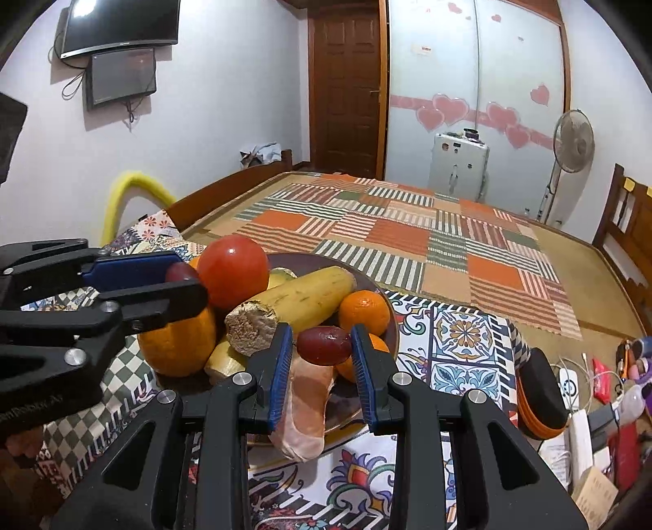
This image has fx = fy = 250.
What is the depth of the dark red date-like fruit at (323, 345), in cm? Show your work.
True size ≈ 1.9 cm
Edges: (323, 325), (323, 365)
Apparent size = 365 − 325 = 40 px
Distance = focal length × true size ÷ apparent size = 250 × 1.9 ÷ 40 = 11.9 cm
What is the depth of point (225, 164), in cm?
165.3
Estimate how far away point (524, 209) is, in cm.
147.3
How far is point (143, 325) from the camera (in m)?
0.078
